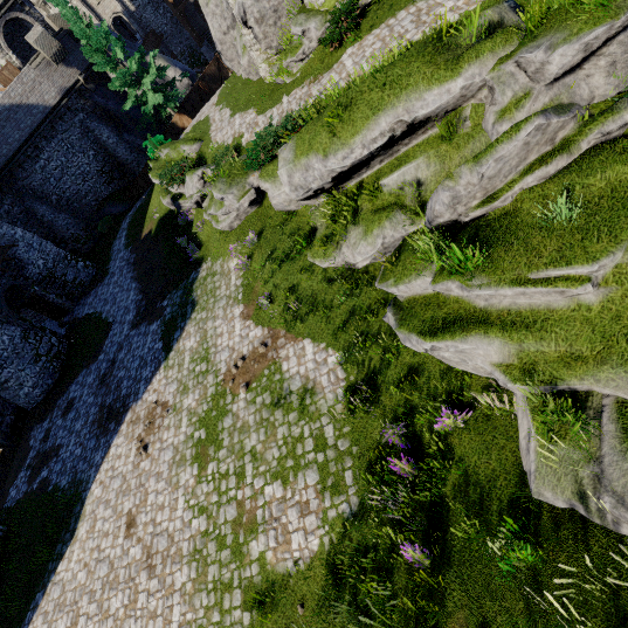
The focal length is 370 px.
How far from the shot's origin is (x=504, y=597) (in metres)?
5.45

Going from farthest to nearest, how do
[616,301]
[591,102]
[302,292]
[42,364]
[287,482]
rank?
[42,364] > [302,292] > [287,482] > [591,102] > [616,301]

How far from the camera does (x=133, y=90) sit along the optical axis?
28620 millimetres

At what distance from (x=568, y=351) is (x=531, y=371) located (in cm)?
60

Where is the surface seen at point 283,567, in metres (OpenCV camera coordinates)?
(-0.71, 5.96, 8.62)

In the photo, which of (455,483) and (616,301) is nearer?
(616,301)

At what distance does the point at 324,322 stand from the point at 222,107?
17611mm

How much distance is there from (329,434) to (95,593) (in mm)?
9422

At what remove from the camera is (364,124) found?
9.65 meters

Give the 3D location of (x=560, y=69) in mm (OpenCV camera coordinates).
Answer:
(4437, -4379, 6845)

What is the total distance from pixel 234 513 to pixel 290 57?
17840 mm

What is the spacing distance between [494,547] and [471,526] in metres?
0.72

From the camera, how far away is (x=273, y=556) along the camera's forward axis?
8.88m

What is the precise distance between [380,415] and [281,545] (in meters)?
3.93

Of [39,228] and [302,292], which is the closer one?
[302,292]

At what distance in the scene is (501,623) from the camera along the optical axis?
17.3 ft

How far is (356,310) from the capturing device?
11336 millimetres

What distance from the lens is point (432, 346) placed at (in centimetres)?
731

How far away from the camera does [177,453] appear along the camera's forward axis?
41.7 feet

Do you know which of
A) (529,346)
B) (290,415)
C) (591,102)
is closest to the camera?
(529,346)

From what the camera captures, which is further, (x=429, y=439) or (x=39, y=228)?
(x=39, y=228)

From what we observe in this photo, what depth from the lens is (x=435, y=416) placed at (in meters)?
8.34

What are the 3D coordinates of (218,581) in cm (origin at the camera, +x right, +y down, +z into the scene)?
(-244, 685, 937)
